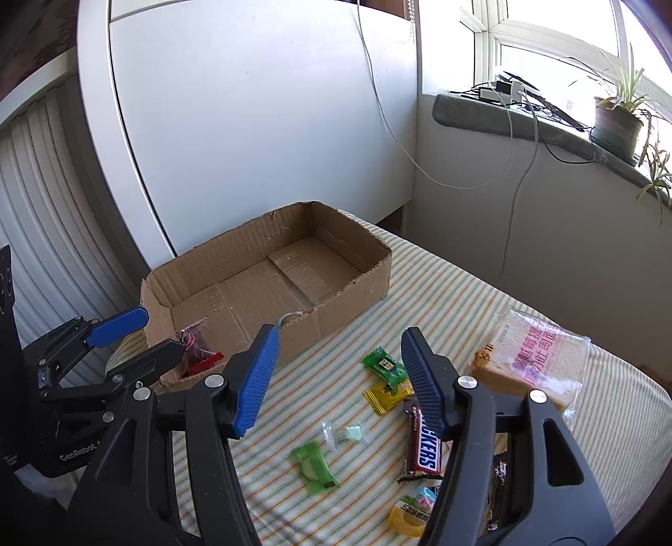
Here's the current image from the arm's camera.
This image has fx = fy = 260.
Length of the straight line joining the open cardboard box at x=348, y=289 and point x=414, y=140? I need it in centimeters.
54.7 centimeters or so.
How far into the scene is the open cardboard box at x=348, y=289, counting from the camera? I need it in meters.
Looks like 0.225 meters.
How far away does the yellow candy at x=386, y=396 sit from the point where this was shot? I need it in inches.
It's about 7.9 inches away.
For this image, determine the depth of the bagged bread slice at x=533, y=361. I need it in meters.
Looks like 0.161 meters.
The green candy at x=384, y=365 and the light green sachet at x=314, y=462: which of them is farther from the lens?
The green candy is further.
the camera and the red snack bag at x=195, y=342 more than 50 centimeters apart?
Nope
